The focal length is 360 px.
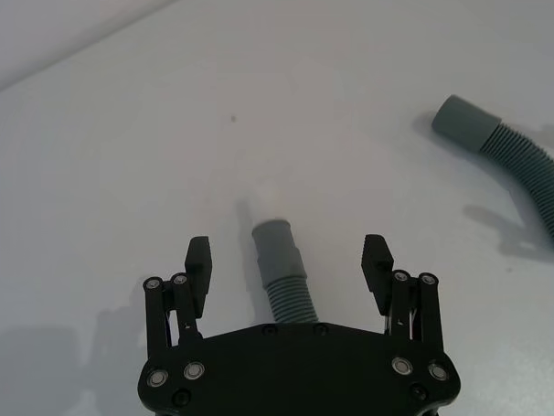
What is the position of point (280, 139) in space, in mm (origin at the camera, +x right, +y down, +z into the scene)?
(3, -55, 287)

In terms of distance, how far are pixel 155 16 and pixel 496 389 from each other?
1.383 feet

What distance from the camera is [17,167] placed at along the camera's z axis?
28.4 cm

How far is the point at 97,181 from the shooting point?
276 millimetres

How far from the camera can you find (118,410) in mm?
199

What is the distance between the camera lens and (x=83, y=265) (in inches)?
9.54

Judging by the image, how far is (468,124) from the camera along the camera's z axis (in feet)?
0.83

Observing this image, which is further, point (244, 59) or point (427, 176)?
point (244, 59)

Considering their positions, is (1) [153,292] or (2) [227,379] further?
(1) [153,292]

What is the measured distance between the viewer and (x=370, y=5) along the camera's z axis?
35.8cm

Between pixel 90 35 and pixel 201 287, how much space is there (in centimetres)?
33.2

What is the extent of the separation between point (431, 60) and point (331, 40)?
0.09 meters

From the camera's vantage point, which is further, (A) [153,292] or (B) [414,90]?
(B) [414,90]

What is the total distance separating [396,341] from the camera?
0.11 m

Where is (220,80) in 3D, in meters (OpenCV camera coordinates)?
(-0.051, -0.115, 0.321)

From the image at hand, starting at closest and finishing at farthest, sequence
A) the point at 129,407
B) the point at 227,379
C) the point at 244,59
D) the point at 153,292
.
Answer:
the point at 227,379
the point at 153,292
the point at 129,407
the point at 244,59

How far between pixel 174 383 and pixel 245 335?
0.02 metres

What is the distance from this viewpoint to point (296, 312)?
201 mm

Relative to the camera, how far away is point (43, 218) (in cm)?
26.0

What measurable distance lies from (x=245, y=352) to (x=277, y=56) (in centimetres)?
29.2

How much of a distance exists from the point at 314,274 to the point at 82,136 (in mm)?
222

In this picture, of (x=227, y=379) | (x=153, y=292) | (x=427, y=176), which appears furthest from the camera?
(x=427, y=176)

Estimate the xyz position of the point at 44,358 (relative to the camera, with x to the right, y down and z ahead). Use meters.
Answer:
(-0.139, 0.090, 0.213)
